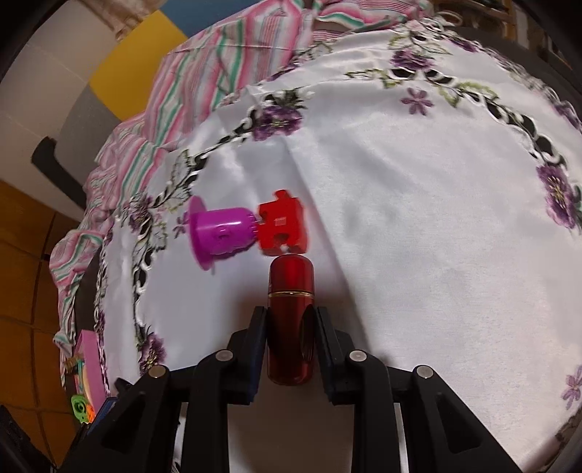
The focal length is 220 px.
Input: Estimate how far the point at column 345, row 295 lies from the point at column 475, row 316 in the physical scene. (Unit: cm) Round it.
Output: 8cm
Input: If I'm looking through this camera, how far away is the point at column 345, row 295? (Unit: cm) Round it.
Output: 13cm
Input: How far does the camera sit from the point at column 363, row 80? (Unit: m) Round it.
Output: 0.16m
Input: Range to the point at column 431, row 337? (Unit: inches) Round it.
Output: 4in
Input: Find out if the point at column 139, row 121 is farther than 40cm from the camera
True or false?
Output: true
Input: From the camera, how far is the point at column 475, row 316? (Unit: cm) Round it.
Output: 9cm
